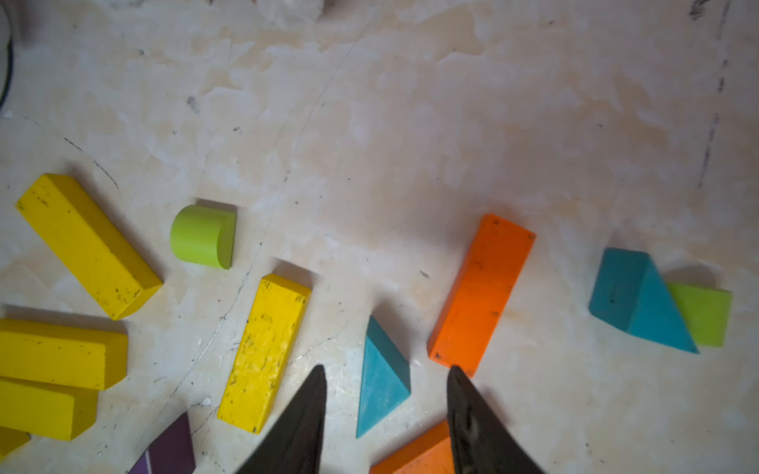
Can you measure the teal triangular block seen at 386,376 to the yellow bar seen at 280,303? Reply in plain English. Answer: The 3D distance between the teal triangular block seen at 386,376 and the yellow bar seen at 280,303 comes to 7.5 cm.
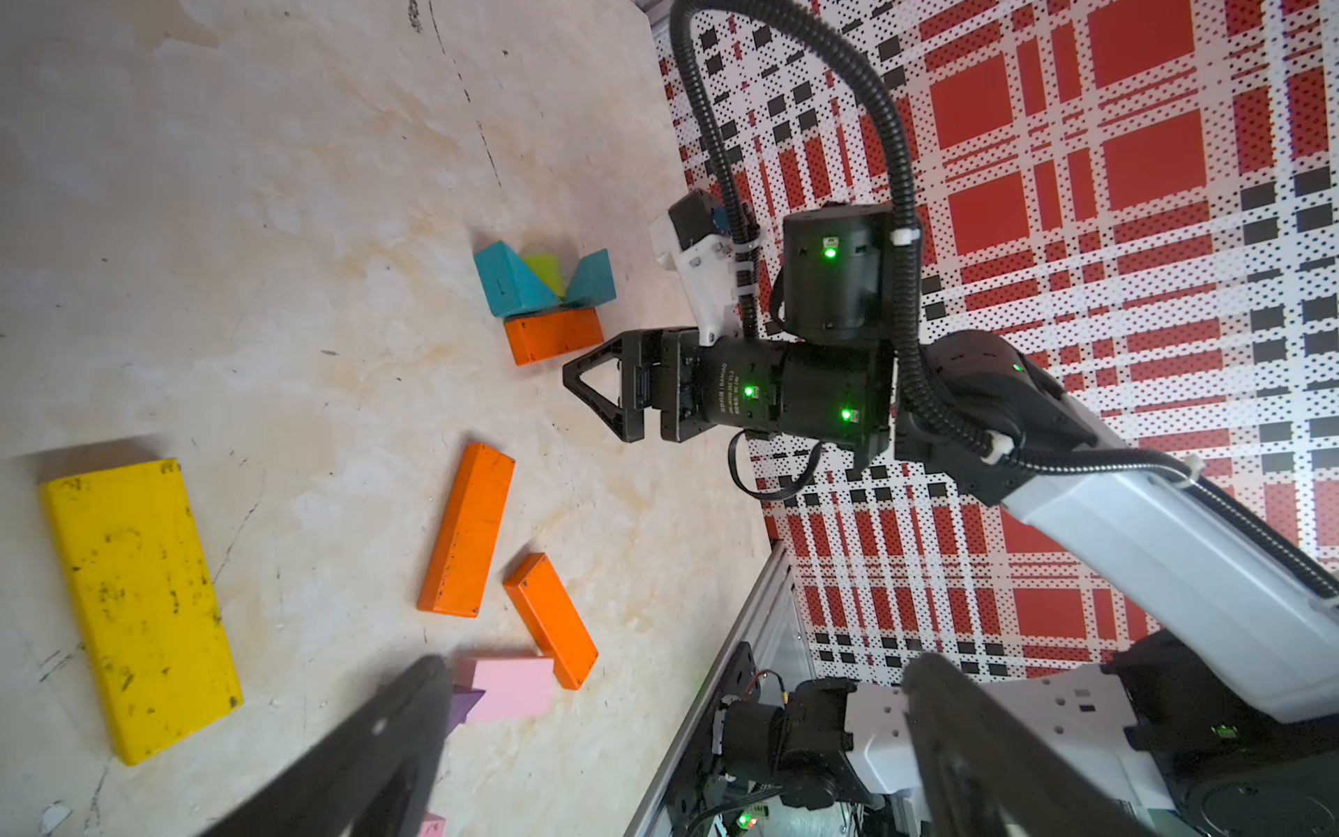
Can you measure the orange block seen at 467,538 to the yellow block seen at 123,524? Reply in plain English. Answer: The 3D distance between the orange block seen at 467,538 and the yellow block seen at 123,524 comes to 12.9 cm.
